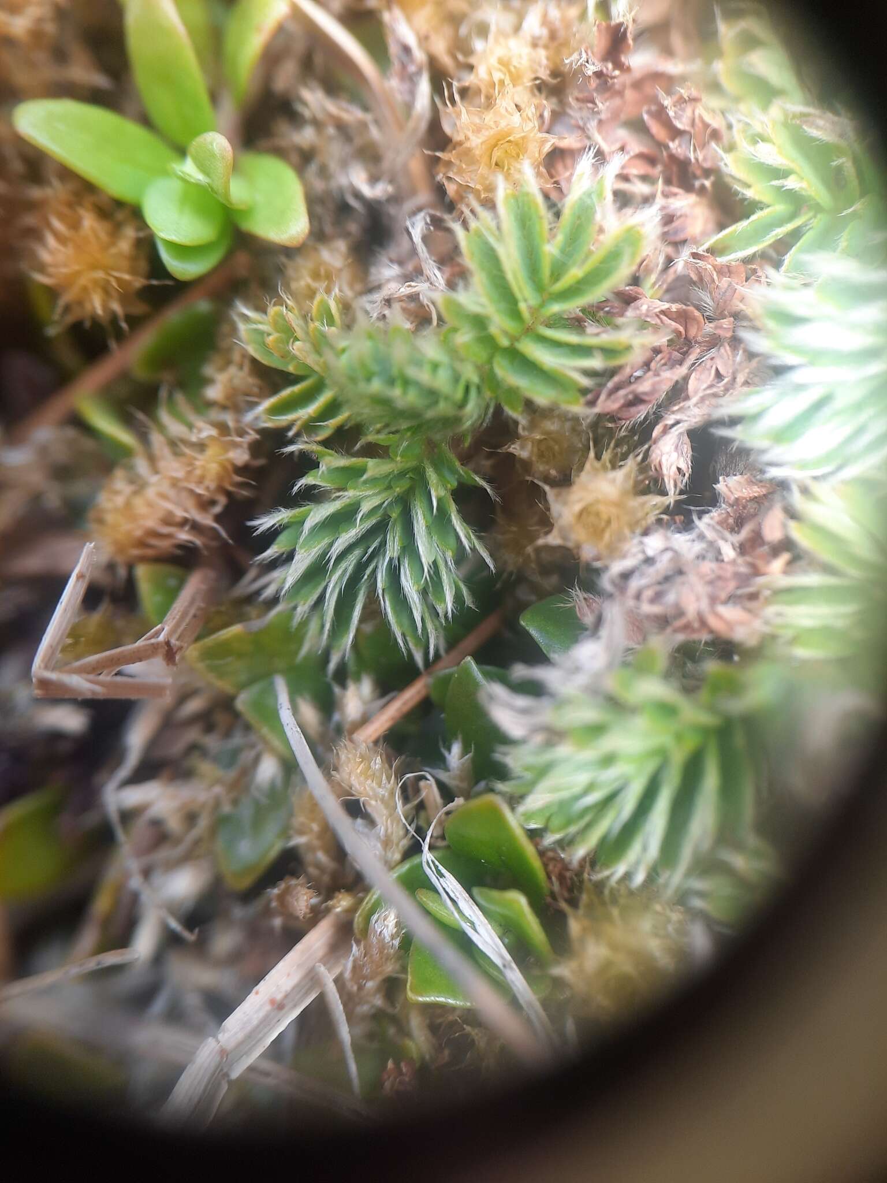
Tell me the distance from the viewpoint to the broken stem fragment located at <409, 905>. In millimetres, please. Looks like 23 mm.
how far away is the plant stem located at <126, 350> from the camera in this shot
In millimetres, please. 32 mm, roughly.
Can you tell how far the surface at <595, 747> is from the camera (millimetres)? 22 mm from the camera.
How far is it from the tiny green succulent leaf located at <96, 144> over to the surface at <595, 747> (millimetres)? Looks like 23 mm.
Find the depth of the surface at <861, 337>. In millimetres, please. 24 mm or so.
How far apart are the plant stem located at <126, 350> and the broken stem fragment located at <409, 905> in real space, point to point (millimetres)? Roughly 21 mm in a straight line.
